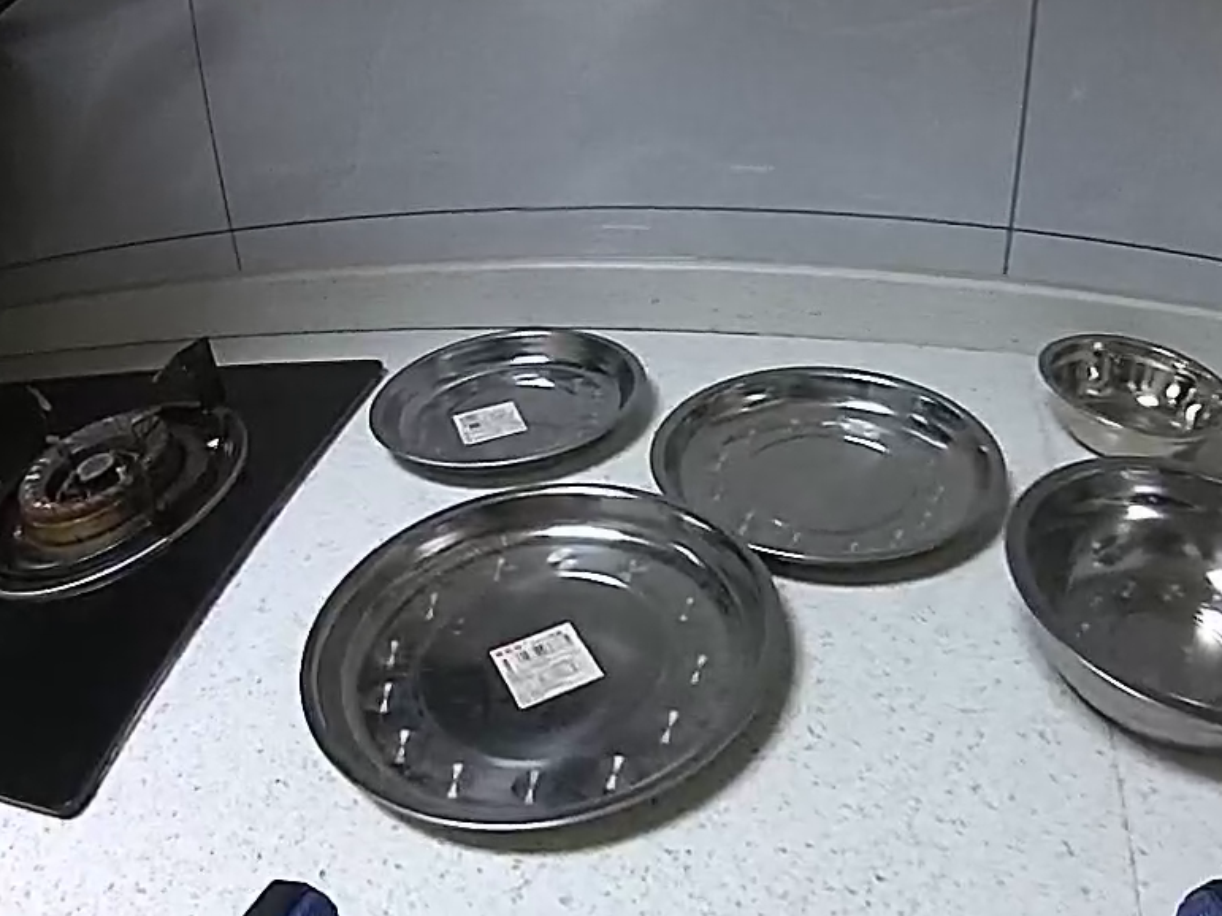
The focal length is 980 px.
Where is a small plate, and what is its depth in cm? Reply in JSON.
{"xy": [507, 401], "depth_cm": 57.7}
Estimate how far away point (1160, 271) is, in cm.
58.7
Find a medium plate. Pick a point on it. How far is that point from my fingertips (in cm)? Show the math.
Where the fingertips would meet: pixel (755, 873), depth ≈ 12.9 cm
Medium plate: pixel (828, 473), depth ≈ 51.2 cm
Forward = object depth - fingertip depth = 51.2 - 12.9 = 38.3 cm
Right of the fingertips ≈ 4.2 cm
Down from the fingertips ≈ -10.6 cm
Total distance = sqrt(forward^2 + right^2 + down^2) = sqrt(38.3^2 + 4.2^2 + (-10.6)^2) = 40.0 cm
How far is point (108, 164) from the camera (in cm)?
58.9
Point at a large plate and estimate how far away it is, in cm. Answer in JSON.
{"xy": [547, 663], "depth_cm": 40.6}
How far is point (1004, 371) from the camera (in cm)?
60.3
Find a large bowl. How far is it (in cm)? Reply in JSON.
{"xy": [1197, 599], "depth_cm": 43.2}
